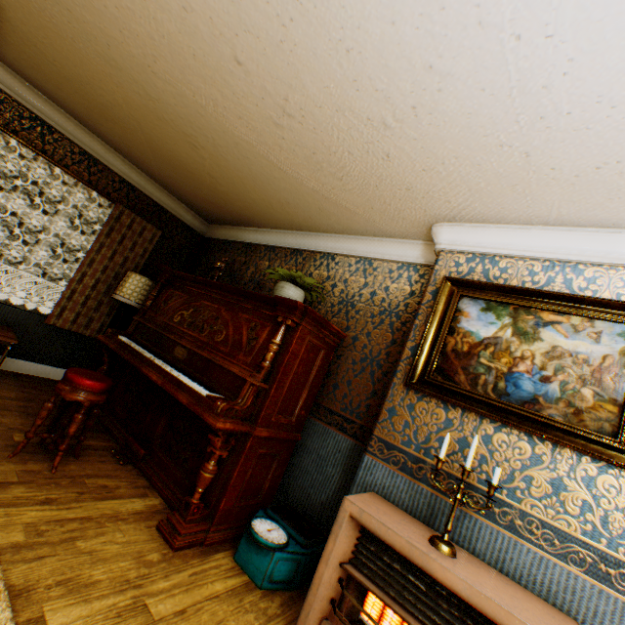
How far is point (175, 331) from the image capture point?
3559 mm

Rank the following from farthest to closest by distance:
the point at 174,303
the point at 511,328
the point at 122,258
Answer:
the point at 122,258 → the point at 174,303 → the point at 511,328

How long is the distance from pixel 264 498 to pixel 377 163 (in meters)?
3.08

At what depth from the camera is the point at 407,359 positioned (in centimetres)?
262

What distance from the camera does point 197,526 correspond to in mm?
2365

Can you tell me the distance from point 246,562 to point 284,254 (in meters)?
3.42

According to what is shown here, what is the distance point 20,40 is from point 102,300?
292 cm

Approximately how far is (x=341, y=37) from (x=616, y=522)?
3.02 m

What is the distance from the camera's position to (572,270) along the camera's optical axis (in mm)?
2254

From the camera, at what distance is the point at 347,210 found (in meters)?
3.28

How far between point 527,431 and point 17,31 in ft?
17.1

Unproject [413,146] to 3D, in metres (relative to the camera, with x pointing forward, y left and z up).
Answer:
(2.17, -0.70, 1.15)

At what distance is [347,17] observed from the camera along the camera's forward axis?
5.19 ft

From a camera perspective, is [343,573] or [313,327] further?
[313,327]

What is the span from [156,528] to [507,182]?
3.54m

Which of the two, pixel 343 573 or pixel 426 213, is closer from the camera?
pixel 343 573

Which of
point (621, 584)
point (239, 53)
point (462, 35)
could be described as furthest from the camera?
point (239, 53)

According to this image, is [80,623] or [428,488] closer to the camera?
[80,623]

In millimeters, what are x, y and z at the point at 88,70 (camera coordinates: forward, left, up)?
(2875, 2062, 2224)

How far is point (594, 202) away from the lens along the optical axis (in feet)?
6.53

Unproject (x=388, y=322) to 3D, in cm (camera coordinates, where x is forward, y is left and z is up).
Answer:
(321, -78, -11)

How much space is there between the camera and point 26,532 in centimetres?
184

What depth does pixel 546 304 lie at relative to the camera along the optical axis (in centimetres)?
222
